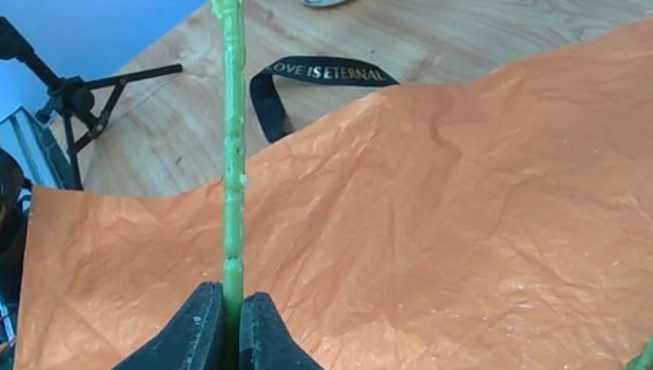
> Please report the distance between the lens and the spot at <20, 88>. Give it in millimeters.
714
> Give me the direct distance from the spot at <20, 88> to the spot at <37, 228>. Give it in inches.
13.1
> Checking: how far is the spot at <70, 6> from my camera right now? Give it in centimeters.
68.8
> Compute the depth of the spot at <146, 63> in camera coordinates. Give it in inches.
26.9
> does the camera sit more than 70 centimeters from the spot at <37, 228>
No
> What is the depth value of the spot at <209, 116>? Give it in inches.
22.5
